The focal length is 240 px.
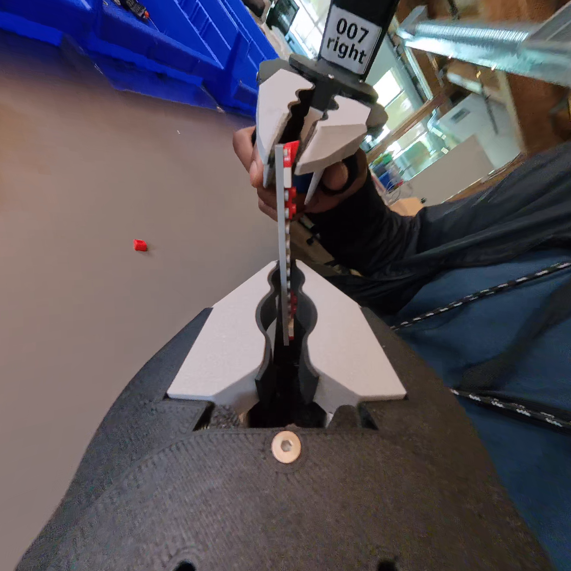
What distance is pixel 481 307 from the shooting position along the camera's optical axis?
0.691 ft

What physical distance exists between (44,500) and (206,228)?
225 mm

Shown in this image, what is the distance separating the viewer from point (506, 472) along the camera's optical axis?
15.2 cm

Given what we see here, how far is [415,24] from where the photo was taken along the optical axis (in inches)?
177.62

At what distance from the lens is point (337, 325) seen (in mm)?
86

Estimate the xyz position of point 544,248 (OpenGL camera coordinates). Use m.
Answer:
(0.243, 0.035, -0.225)

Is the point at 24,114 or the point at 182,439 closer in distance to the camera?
the point at 182,439

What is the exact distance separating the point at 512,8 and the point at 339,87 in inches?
207.75

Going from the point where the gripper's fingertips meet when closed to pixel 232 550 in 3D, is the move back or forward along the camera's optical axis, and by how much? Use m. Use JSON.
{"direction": "back", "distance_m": 0.114}

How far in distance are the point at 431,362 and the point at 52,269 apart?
0.978 ft

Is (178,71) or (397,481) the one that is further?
(178,71)

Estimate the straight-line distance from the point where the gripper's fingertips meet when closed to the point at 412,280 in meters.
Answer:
0.227

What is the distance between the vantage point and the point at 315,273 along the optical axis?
0.116 m

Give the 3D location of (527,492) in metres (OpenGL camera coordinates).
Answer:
(0.144, -0.123, -0.143)

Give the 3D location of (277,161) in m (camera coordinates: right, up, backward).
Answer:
(-0.004, 0.054, -0.103)

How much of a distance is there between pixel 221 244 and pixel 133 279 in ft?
0.349

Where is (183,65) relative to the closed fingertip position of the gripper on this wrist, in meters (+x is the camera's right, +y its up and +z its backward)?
(-0.141, 0.287, -0.178)

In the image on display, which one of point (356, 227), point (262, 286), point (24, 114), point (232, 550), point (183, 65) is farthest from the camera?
point (183, 65)

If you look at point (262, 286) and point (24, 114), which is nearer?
point (262, 286)

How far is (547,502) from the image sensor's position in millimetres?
136

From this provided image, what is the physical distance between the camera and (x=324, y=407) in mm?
75

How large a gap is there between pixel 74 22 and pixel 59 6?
0.016 m

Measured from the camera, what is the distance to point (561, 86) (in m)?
3.342

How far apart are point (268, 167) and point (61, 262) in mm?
145

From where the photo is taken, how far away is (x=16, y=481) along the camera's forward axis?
10.4cm

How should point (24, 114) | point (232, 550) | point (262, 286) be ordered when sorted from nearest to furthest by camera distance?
point (232, 550) → point (262, 286) → point (24, 114)

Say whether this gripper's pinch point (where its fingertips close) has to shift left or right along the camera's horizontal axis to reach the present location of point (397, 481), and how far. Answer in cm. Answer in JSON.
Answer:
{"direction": "right", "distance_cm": 2.1}
